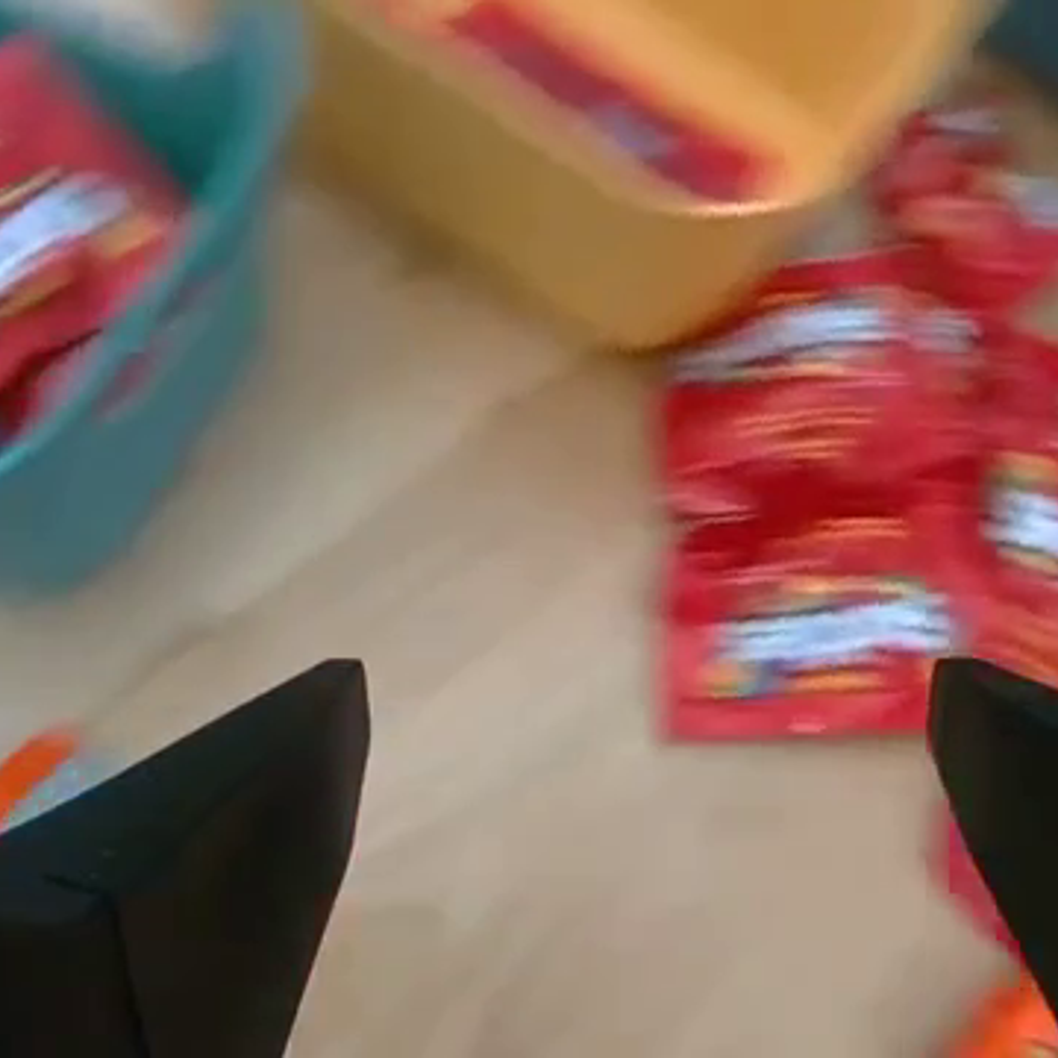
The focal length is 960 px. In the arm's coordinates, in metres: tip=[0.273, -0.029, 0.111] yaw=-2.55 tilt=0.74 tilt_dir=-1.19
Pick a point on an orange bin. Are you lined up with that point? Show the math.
Orange bin: pixel (794, 74)
Going straight down, the gripper lands at: (507, 807)
Error right in the picture: about 0.086 m
Error up in the picture: about 0.225 m
Picture right, in the arm's axes = (cos(yaw), sin(yaw)) = (cos(-2.55), sin(-2.55)) = (-0.830, -0.558)
Picture up, in the arm's axes = (-sin(yaw), cos(yaw)) = (0.558, -0.830)
Move = error right * picture right + error up * picture up = 0.086 * (-0.830, -0.558) + 0.225 * (0.558, -0.830) = (0.054, -0.235) m
Goal = tip + move = (0.273, -0.029) + (0.054, -0.235) = (0.327, -0.264) m
Length of the move = sqrt(0.054^2 + (-0.235)^2) = 0.241 m
Lined up (within 0.02 m)? 0.241 >= 0.02, so no
